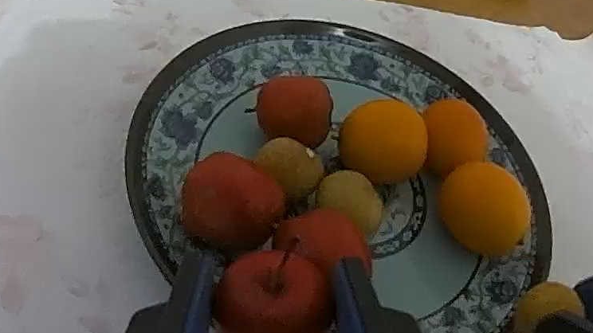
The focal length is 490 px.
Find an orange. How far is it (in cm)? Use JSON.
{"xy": [383, 133], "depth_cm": 18.2}
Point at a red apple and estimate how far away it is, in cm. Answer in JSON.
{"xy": [272, 302], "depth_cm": 11.1}
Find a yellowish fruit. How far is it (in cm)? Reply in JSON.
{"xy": [343, 190], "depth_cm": 16.8}
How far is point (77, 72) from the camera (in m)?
0.217
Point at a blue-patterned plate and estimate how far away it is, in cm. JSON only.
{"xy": [193, 111], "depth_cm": 19.9}
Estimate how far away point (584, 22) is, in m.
0.398
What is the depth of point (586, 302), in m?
0.128
